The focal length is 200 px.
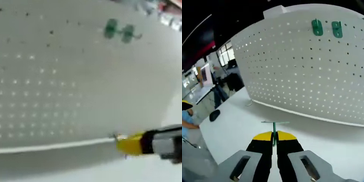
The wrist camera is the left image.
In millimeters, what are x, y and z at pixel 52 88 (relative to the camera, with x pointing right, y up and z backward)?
(-83, 5, -417)

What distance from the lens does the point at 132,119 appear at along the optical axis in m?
0.605

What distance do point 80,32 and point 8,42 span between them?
0.142 metres

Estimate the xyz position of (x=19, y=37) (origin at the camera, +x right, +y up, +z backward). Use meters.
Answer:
(-0.131, 0.095, -0.335)

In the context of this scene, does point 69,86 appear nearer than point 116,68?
Yes

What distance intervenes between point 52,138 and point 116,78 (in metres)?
0.220

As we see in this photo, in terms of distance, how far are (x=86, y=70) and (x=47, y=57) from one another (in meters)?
0.099

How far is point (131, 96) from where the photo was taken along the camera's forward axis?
55.2 centimetres

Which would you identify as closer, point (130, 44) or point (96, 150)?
point (130, 44)

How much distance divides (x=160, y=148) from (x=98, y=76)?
0.829 ft

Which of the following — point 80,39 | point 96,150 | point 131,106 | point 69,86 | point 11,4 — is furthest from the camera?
point 131,106

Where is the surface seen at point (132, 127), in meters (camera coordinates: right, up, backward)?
(0.133, -0.116, -0.624)

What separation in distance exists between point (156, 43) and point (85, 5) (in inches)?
9.23

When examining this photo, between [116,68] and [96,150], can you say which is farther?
[96,150]

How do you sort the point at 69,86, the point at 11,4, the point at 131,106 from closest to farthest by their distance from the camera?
1. the point at 11,4
2. the point at 69,86
3. the point at 131,106

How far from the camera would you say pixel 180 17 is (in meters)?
3.494

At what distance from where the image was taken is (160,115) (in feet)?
2.235

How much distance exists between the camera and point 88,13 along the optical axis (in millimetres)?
377

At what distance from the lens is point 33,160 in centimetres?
43.5

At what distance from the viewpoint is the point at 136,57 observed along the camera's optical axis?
1.614 feet

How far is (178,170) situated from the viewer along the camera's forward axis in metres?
0.528

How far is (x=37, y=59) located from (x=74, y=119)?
0.184 meters

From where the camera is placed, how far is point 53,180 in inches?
15.55
